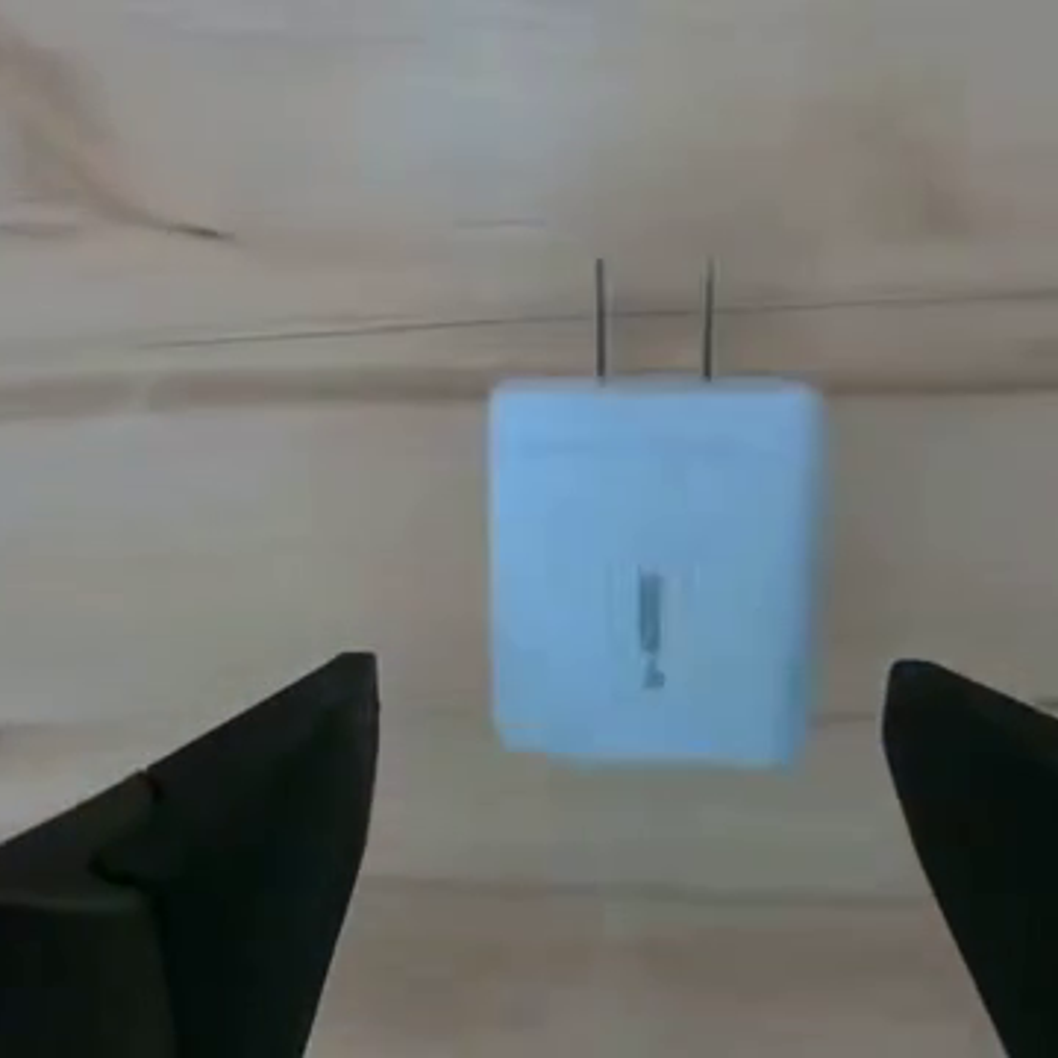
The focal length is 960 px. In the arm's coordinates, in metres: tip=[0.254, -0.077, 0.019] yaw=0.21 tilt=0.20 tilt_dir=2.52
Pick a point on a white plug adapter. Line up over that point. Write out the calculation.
White plug adapter: at (656, 568)
Where the gripper would land: (642, 678)
Error right in the image ≈ 0.002 m
Error up in the image ≈ 0.013 m
Image right, in the arm's axes = (cos(yaw), sin(yaw)) = (cos(0.21), sin(0.21)) = (0.978, 0.208)
Image up, in the arm's axes = (-sin(yaw), cos(yaw)) = (-0.208, 0.978)
Move = error right × image right + error up × image up = 0.002 × (0.978, 0.208) + 0.013 × (-0.208, 0.978) = (-0.001, 0.013) m
New position = tip + move = (0.254, -0.077) + (-0.001, 0.013) = (0.253, -0.064) m
Length of the move = √((-0.001)² + 0.013²) = 0.013 m
Lined up before moving (within 0.02 m)? 0.013 < 0.02, so yes
